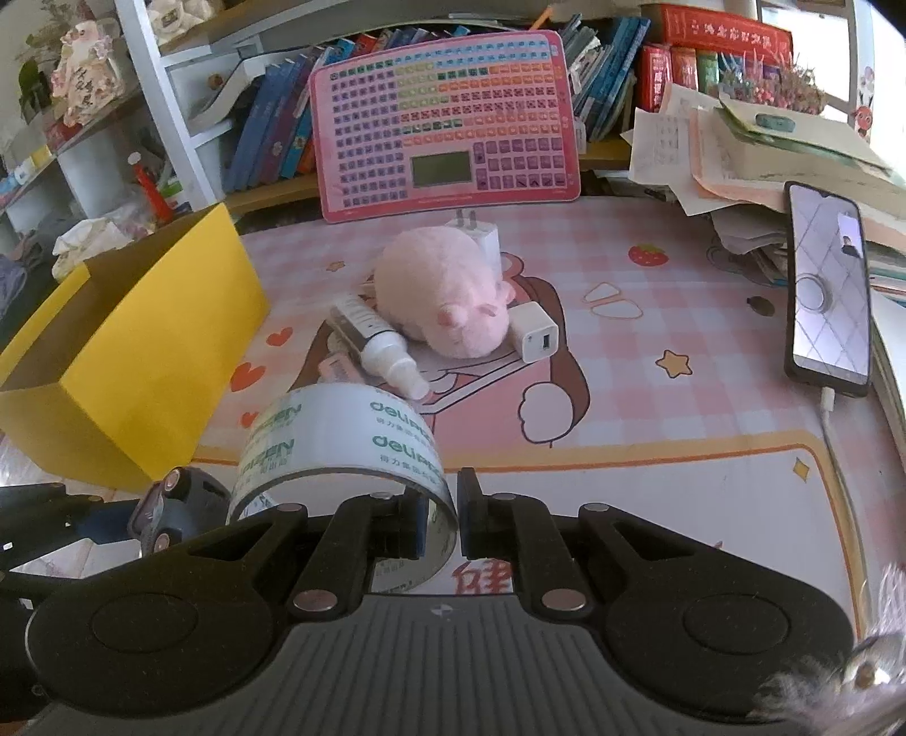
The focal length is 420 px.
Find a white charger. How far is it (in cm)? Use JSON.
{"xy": [535, 332], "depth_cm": 25.7}
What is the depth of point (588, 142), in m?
0.46
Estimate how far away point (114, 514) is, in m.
0.14
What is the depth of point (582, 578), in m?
0.06
